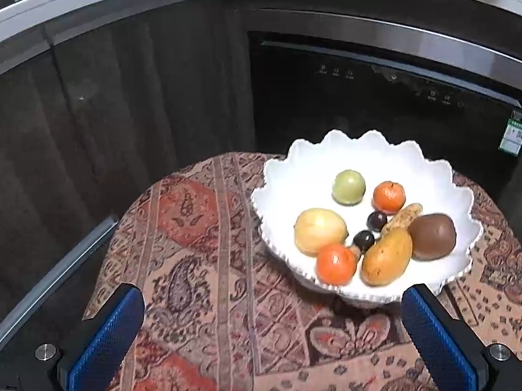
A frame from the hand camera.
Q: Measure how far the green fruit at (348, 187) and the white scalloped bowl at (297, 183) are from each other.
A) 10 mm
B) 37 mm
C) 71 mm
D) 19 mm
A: C
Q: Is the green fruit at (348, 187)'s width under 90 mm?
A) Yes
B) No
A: A
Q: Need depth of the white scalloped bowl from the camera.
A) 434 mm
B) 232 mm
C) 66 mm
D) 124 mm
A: A
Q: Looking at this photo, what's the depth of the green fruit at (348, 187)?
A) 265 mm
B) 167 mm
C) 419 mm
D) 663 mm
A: C
